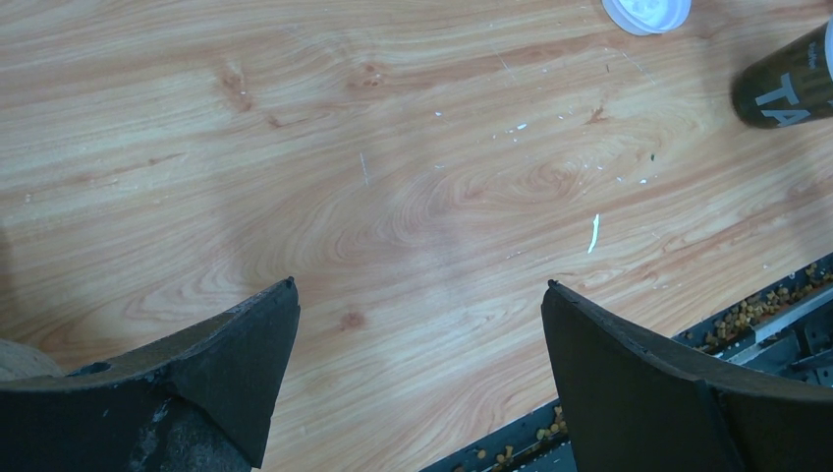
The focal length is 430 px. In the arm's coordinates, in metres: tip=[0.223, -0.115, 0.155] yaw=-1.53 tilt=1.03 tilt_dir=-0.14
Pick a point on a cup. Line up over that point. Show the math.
Cup: pixel (782, 88)
Spot straight below the gripper: (360, 288)
Error right in the picture ≈ 0.357 m
Error up in the picture ≈ 0.176 m
Picture right, in the arm's axes = (cos(yaw), sin(yaw)) = (cos(-1.53), sin(-1.53)) = (0.041, -0.999)
Picture up, in the arm's axes = (-sin(yaw), cos(yaw)) = (0.999, 0.041)
Move = error right * picture right + error up * picture up = 0.357 * (0.041, -0.999) + 0.176 * (0.999, 0.041) = (0.190, -0.349) m
New position = tip + move = (0.223, -0.115) + (0.190, -0.349) = (0.413, -0.464) m
Length of the move = sqrt(0.190^2 + (-0.349)^2) = 0.397 m
Already lined up (within 0.02 m)? 0.397 >= 0.02, so no
